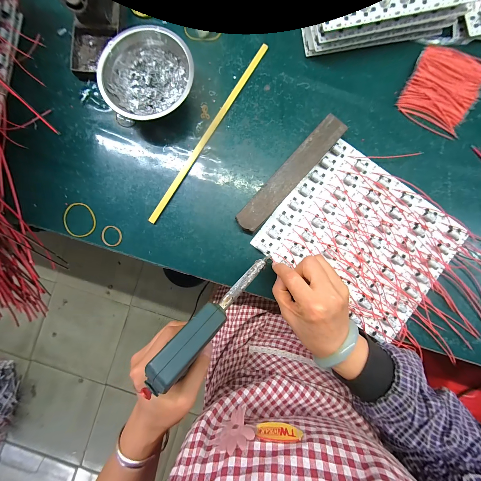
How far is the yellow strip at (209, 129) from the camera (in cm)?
30.3
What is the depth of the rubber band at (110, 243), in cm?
29.8
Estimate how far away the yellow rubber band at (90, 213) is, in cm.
29.9
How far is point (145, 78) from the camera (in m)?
0.27
